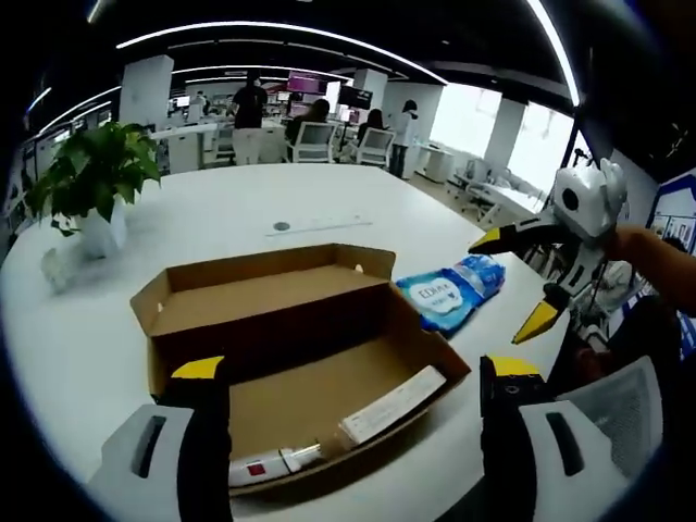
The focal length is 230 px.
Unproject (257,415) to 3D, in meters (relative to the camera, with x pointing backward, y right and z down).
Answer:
(-0.191, -0.108, 0.171)

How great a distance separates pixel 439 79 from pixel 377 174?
17.799 feet

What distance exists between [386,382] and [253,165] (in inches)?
38.34

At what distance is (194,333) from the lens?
0.566 feet

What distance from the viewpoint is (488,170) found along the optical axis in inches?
139.36

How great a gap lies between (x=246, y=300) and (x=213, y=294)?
0.231ft

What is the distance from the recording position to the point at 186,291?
27.5 cm

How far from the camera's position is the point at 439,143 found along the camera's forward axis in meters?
4.82

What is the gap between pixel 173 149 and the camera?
75.44 inches

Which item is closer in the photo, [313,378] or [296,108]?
[313,378]

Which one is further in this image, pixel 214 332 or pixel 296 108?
pixel 296 108

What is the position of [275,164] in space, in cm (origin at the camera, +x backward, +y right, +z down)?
(-93.1, -36.3, -42.6)

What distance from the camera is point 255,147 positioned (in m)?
2.34

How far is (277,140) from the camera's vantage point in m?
2.60

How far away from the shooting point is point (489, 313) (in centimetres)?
40.5

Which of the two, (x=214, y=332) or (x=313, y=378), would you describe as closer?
(x=214, y=332)

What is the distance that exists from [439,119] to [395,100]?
5.643 ft
